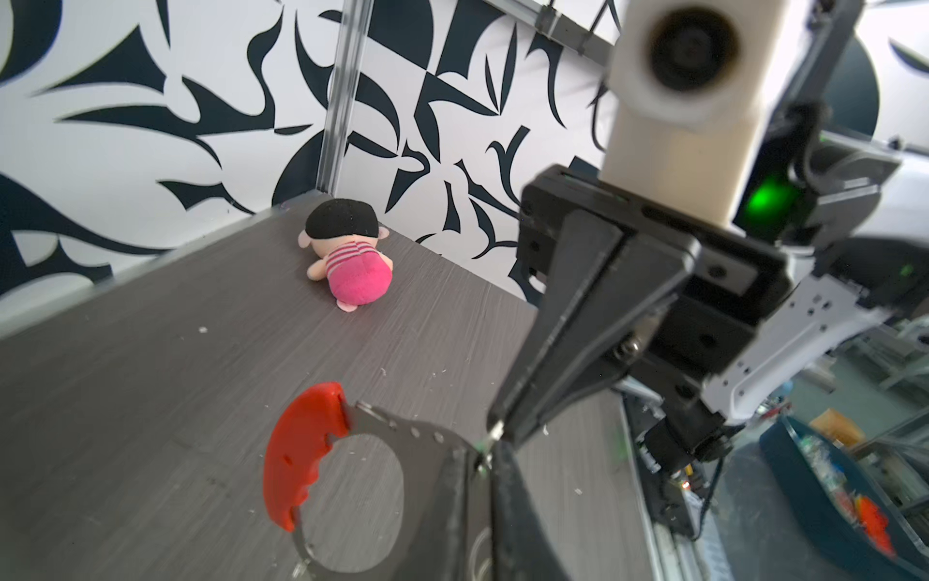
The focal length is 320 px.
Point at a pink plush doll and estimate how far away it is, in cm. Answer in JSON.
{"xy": [343, 233], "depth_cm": 51.3}
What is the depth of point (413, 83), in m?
0.642
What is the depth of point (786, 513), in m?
0.562
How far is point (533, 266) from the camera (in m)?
0.169
